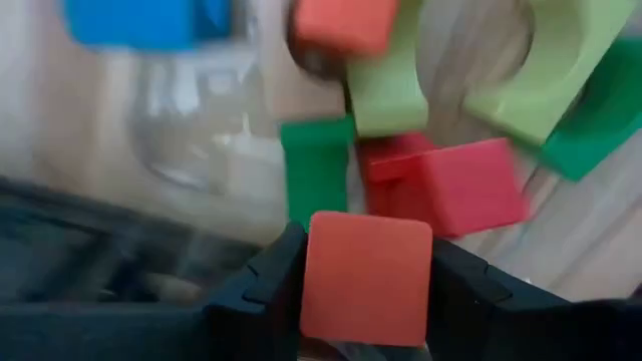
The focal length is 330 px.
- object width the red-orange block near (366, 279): 0.03 meters
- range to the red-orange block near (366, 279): 0.08 meters
